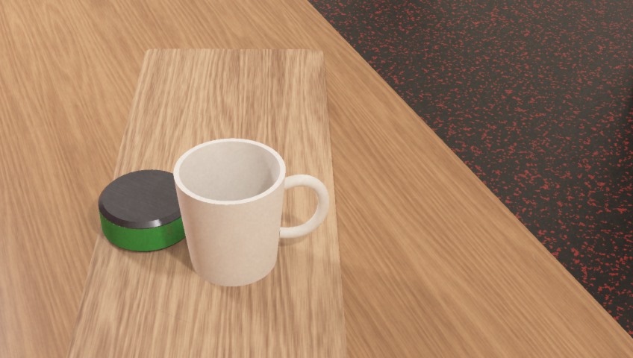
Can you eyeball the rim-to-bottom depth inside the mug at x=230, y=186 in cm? 9
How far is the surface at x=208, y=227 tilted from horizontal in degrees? 85
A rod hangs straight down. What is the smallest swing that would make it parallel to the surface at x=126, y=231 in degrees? 1
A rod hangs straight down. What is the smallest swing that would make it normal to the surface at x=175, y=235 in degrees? 90
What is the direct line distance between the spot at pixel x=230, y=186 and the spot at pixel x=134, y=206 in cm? 9
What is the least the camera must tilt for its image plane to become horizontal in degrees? 53
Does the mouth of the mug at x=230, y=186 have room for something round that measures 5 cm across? Yes.
